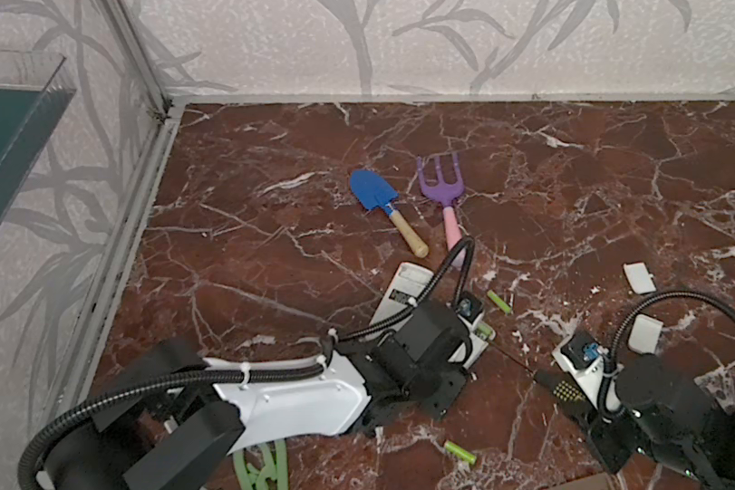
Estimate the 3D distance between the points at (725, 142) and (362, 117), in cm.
65.6
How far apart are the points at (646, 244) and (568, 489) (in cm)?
39.6
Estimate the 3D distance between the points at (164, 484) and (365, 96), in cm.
91.8
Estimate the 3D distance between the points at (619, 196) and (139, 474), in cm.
84.7
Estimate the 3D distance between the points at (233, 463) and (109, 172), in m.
0.565
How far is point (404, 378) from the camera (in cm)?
69.7
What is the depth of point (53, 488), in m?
0.460
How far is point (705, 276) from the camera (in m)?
1.016
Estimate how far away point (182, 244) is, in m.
1.057
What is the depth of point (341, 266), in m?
1.024
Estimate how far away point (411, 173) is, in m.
1.143
